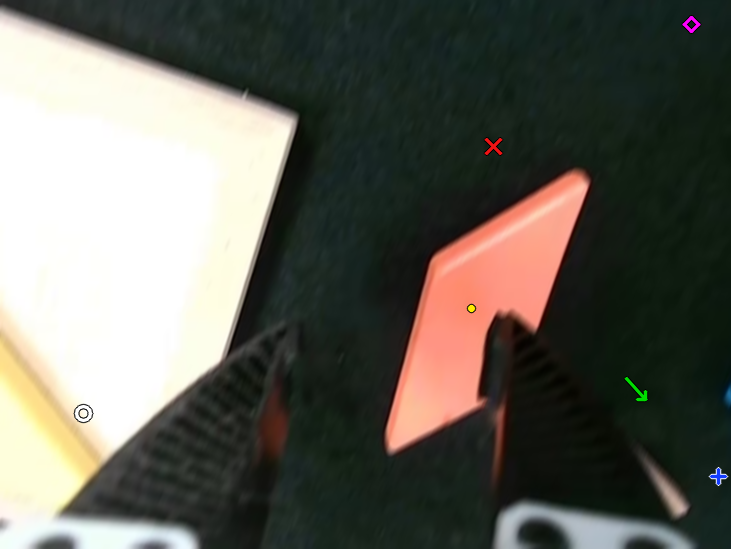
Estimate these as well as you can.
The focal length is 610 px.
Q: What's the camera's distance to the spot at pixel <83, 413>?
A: Approximately 0.146 m.
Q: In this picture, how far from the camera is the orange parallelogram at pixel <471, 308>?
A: 0.137 m or so.
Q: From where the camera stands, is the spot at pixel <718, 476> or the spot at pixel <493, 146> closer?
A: The spot at pixel <493, 146> is nearer.
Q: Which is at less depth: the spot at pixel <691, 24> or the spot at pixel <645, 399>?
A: The spot at pixel <691, 24>, I think.
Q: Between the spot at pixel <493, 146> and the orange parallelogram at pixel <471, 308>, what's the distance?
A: I get 0.036 m.
